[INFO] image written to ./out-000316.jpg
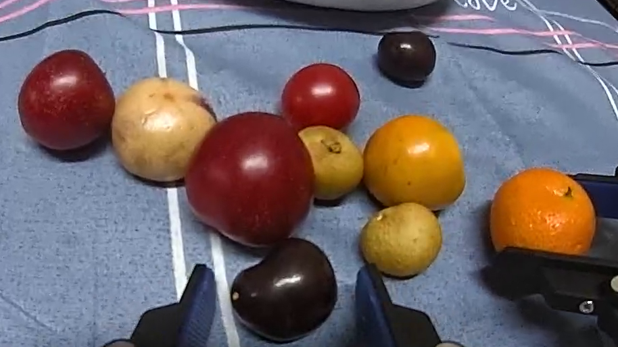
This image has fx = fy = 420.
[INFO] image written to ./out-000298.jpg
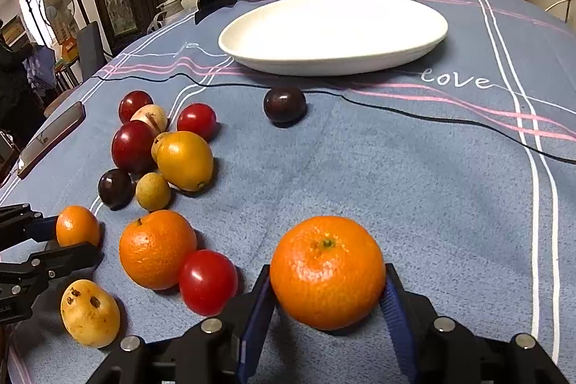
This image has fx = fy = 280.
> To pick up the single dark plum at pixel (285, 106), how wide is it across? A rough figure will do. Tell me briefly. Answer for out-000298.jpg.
Looks like 3 cm.
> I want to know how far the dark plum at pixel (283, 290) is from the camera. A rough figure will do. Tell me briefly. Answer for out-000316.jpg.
The depth is 11 cm.
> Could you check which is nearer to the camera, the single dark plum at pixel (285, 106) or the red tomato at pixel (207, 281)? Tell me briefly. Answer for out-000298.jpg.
Going with the red tomato.
